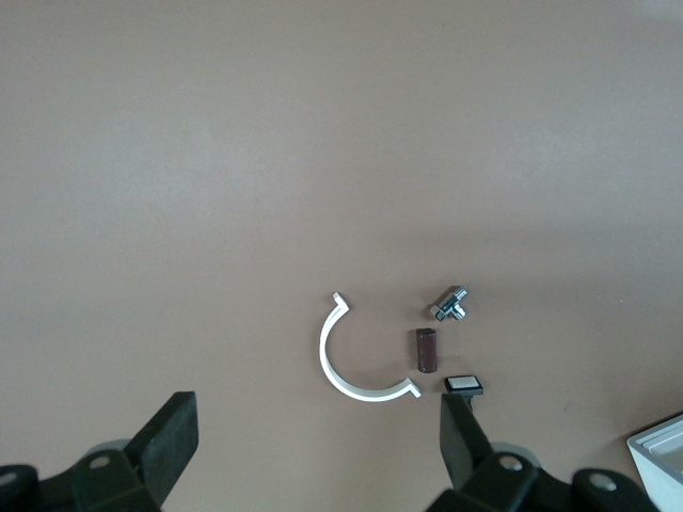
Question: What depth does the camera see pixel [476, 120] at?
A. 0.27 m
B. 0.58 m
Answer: B

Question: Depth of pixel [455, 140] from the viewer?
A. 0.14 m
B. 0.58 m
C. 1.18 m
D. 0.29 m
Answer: B

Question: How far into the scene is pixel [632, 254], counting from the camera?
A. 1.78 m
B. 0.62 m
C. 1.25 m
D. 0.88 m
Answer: B

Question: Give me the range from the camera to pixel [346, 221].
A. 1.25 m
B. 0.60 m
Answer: B

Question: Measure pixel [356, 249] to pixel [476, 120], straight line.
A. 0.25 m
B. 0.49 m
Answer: A

